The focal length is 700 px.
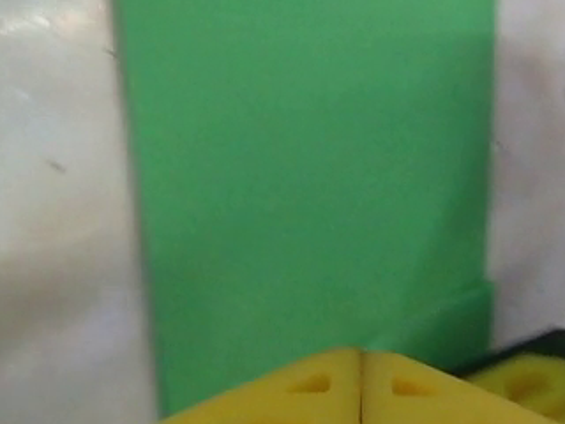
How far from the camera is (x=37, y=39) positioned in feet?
0.307

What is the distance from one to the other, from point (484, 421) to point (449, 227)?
0.099 metres

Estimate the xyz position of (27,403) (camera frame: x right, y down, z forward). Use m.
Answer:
(-0.036, 0.027, 0.106)

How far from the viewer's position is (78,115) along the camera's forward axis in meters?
0.100

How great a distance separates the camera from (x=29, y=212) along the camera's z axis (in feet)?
0.325

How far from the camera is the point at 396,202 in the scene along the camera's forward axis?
0.501 ft

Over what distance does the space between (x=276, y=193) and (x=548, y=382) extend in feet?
0.254

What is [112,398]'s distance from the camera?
4.56 inches

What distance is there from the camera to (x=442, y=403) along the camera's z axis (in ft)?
0.251

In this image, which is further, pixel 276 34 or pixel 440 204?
pixel 440 204

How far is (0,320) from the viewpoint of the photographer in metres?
0.100

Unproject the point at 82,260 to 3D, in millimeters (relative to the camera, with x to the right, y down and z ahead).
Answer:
(-29, 7, 106)

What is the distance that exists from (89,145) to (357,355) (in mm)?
48

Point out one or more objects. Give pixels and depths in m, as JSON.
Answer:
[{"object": "sheet", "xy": [306, 92], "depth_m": 0.127}]

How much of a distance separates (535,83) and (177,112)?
0.379 ft

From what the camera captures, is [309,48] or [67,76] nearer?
[67,76]

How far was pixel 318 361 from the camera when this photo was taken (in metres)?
0.089

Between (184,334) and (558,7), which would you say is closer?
(184,334)
